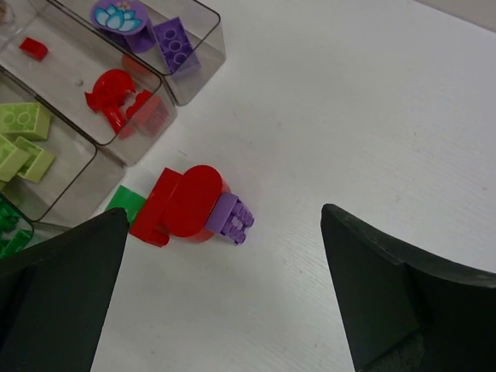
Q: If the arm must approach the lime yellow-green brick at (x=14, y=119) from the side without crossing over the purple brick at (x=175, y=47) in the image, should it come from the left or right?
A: Left
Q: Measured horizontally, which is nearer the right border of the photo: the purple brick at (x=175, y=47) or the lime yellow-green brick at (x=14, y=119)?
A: The purple brick
